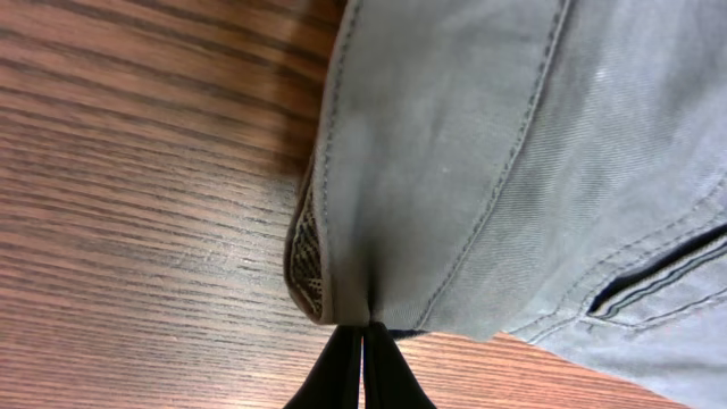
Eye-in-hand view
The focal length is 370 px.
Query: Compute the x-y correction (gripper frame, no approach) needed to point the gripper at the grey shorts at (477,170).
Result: right by 34 millimeters; up by 33 millimeters
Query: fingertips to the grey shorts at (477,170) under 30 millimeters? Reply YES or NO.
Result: NO
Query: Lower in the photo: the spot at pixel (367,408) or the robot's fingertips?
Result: the spot at pixel (367,408)
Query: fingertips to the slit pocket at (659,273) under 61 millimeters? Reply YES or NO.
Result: NO
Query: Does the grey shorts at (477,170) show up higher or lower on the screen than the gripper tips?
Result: higher
